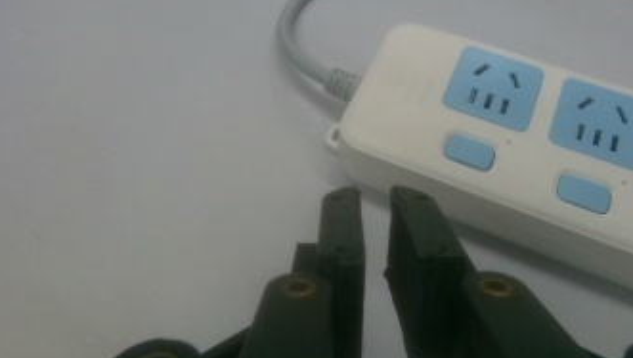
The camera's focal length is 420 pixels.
Estimate the distance between the camera and the surface at (521, 66). Answer in centimeters. Roughly is fine. Answer: 17 cm
What's the extra depth of the surface at (115, 246) beyond the surface at (419, 263)? Answer in centimeters. Roughly is fine. Answer: 10 cm
Could you tell me how far apart the white power strip at (545, 144) and the blue switch at (467, 152) really are? Answer in centimeters. Roughly is fine. Answer: 3 cm
Would you say the surface at (266, 192) lies more than 50 cm from where the camera is? (Y/N) Answer: N
Distance from camera: which is greater, the surface at (278, 303) or the blue switch at (467, 152)? Answer: the blue switch at (467, 152)
Between the surface at (498, 35) and the white power strip at (545, 144), which is further from where the shot was taken? Answer: the surface at (498, 35)
If I drew a straight line from the surface at (278, 303) to the surface at (498, 35), how long would it be? Answer in centimeters. Roughly is fine. Answer: 21 cm
